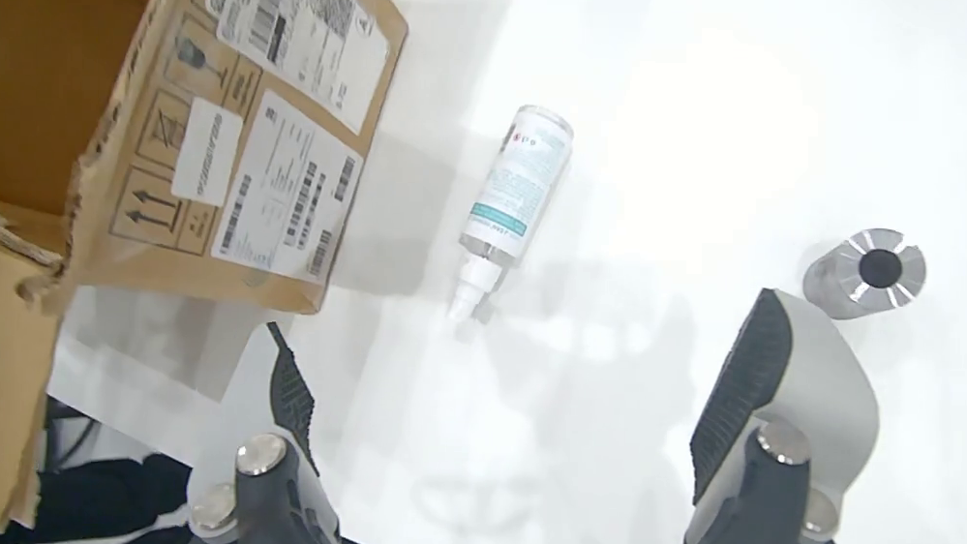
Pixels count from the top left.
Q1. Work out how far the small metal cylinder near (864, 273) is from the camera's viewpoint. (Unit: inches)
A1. About 8.3 in.

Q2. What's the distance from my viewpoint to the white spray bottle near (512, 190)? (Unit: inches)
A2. That's 11.0 in.

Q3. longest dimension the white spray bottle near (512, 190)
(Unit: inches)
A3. Probably 5.6 in.

